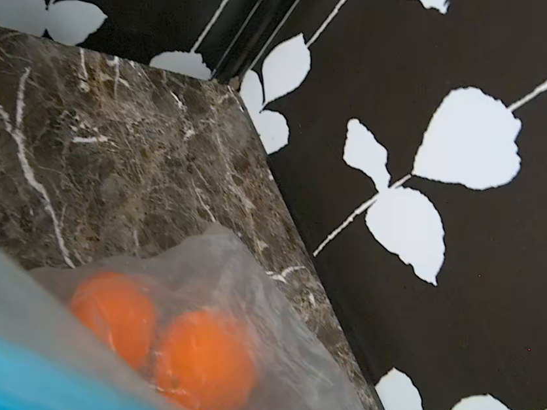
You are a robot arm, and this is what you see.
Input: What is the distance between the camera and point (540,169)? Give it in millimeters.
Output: 426
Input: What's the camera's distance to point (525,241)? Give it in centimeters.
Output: 43.2
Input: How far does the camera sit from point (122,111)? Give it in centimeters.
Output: 47.0
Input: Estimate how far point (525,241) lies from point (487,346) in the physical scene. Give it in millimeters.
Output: 99
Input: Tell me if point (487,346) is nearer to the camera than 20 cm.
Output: no
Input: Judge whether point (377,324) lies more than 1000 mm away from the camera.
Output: no
